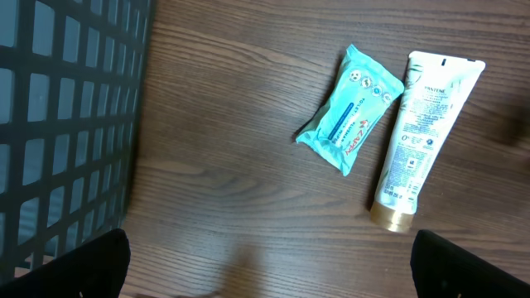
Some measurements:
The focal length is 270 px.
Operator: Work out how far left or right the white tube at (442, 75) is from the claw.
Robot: It comes to 0.210 m to the right.
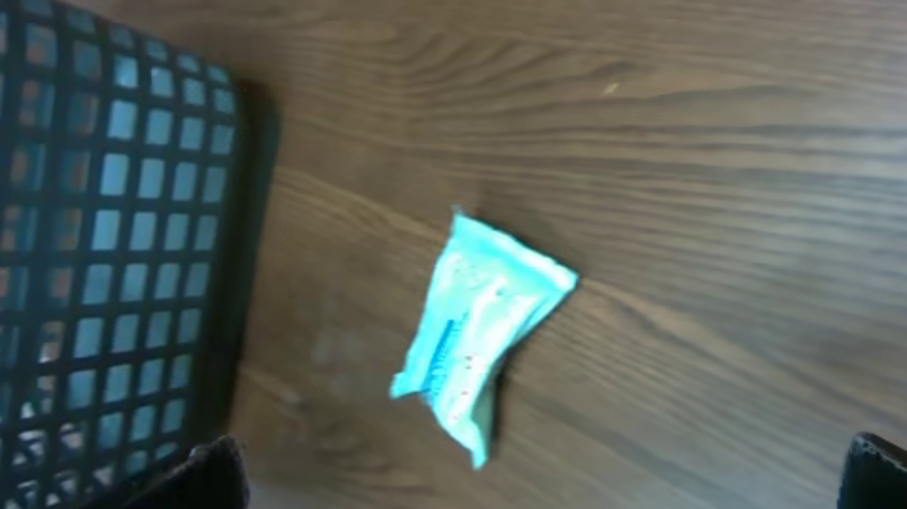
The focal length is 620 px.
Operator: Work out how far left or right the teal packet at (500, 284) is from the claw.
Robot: It comes to 0.023 m to the left.
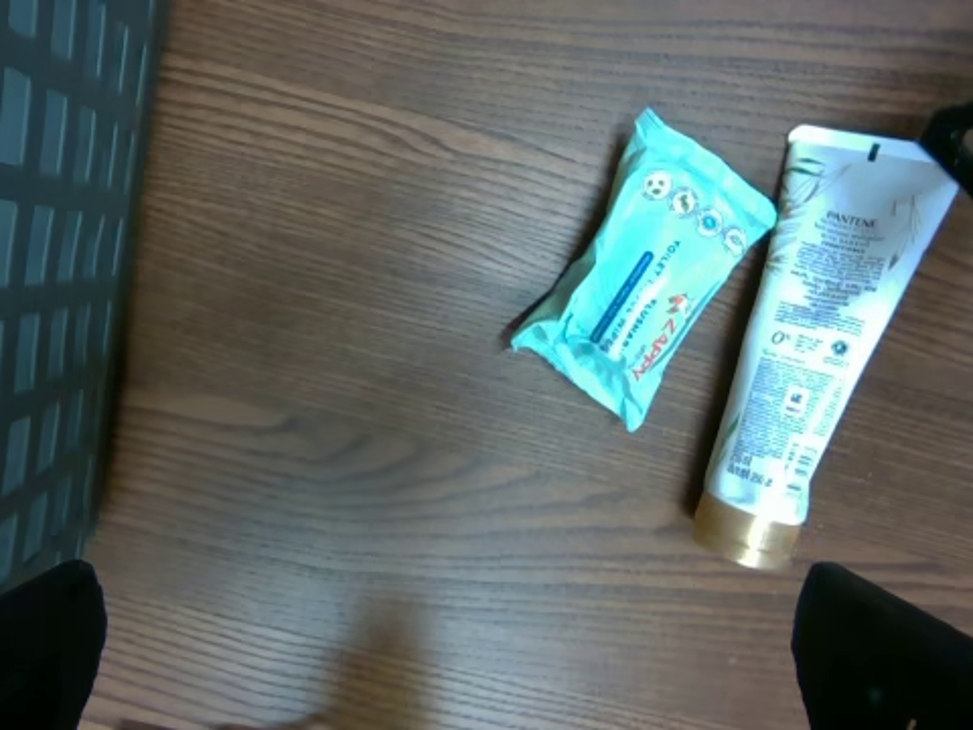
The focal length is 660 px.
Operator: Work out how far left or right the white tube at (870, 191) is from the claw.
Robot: It comes to 0.206 m to the right.
